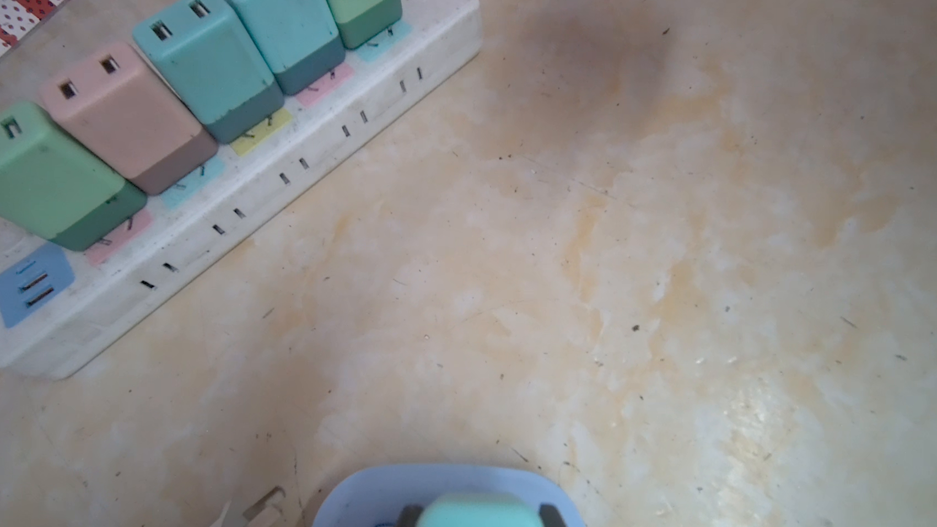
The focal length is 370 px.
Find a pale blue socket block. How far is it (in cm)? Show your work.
Location: (400, 30)
Opposite edges: (360, 57), (408, 24)
Size in pixels = sqrt((408 - 360)^2 + (57 - 24)^2) = 58 px
Actual size ≈ 3.4 cm
Distance from the camera = focal length * actual size / size in pixels = 370 * 3.4 / 58 = 21.7 cm
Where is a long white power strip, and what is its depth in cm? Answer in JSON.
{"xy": [194, 222], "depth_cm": 18.4}
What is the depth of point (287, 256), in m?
0.20
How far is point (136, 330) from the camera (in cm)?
19.8
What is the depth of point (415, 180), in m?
0.21
